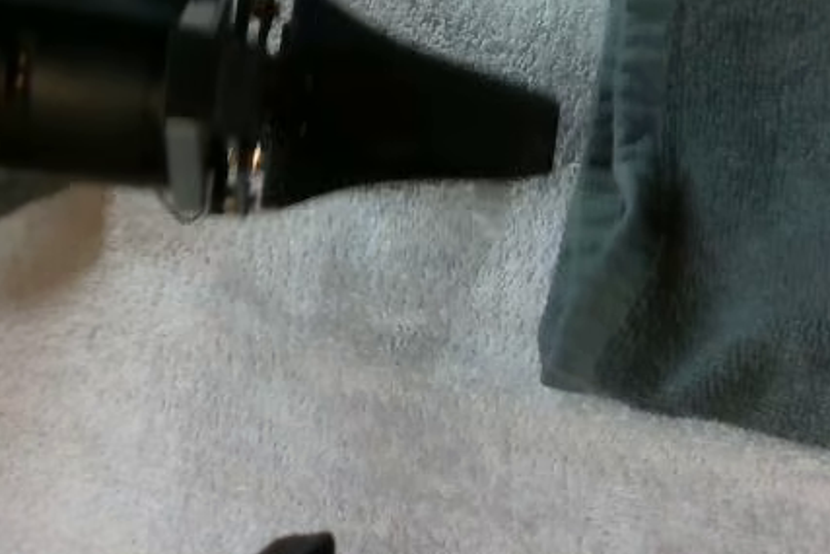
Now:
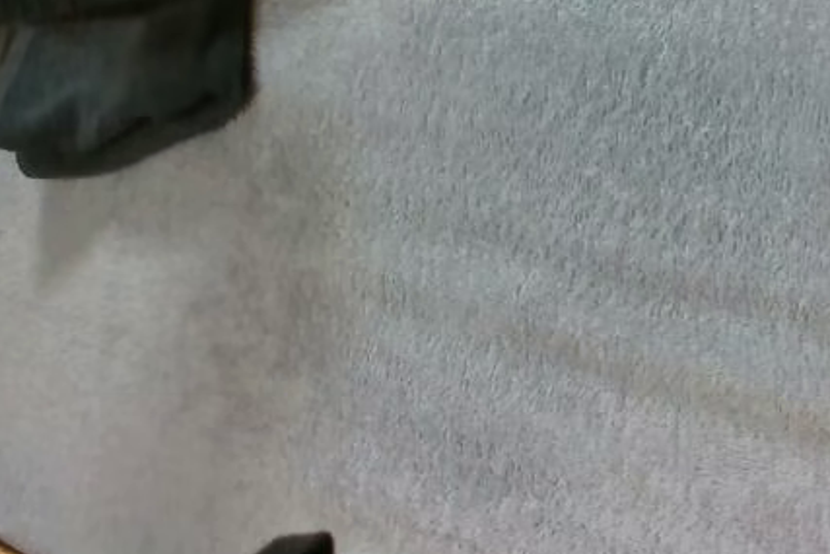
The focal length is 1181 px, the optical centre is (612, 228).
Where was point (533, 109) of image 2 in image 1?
hidden
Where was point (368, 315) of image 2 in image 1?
[237, 378]
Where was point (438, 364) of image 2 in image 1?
[314, 425]
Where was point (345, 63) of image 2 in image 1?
hidden
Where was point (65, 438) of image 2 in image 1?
out of view
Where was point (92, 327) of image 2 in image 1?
out of view
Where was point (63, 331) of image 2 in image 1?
out of view
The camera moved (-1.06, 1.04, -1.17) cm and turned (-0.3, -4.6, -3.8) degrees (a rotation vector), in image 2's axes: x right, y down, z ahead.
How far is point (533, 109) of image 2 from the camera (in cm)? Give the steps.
Match in image 1: hidden, so can't triangulate
Estimated depth ≈ 41.3 cm
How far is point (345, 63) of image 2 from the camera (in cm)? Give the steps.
Match in image 1: hidden, so can't triangulate
Estimated depth ≈ 46.9 cm
